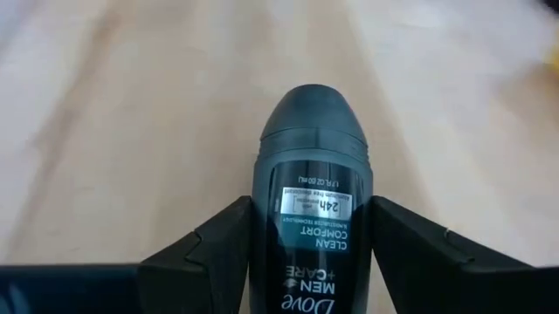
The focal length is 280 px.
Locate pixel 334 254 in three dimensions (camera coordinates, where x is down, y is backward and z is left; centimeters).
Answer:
(2.9, -8.8, -1.7)

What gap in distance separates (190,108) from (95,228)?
8.0 centimetres

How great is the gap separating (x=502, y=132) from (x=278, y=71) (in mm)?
169

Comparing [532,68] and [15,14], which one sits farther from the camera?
[532,68]

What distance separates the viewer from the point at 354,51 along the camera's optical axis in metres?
0.234

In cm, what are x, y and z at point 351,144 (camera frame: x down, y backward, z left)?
(-0.6, -10.3, -2.6)

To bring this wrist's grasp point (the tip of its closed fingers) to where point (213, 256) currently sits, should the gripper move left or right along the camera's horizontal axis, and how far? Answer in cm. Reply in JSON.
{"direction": "left", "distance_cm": 2.5}

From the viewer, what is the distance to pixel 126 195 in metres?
0.127

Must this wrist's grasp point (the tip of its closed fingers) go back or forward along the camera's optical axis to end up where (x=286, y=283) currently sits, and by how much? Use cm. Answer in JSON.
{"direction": "back", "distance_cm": 2.3}

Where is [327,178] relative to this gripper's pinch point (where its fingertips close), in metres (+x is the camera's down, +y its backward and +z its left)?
(-0.012, 0.016, -0.005)

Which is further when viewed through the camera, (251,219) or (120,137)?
(120,137)

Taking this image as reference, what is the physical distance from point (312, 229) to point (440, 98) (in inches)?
7.22

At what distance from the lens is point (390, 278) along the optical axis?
0.284ft

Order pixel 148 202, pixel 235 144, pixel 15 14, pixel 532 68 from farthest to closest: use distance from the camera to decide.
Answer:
pixel 532 68 → pixel 15 14 → pixel 235 144 → pixel 148 202

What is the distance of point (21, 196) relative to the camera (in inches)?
4.63

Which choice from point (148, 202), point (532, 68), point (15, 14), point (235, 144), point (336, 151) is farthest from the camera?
point (532, 68)

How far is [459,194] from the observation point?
16.1 cm

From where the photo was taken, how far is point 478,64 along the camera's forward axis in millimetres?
259

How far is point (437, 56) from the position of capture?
10.02 inches

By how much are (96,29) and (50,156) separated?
0.351 ft

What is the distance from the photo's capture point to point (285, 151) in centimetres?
9.9

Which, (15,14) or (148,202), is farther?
(15,14)

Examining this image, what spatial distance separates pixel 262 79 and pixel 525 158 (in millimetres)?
186

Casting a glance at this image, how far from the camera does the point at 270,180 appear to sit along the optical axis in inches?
3.87

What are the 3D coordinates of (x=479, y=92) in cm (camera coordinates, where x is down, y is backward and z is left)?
(-5.5, -23.1, -16.4)

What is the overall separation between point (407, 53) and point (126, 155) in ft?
0.768

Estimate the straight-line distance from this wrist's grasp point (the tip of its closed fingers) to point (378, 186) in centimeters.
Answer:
6.2
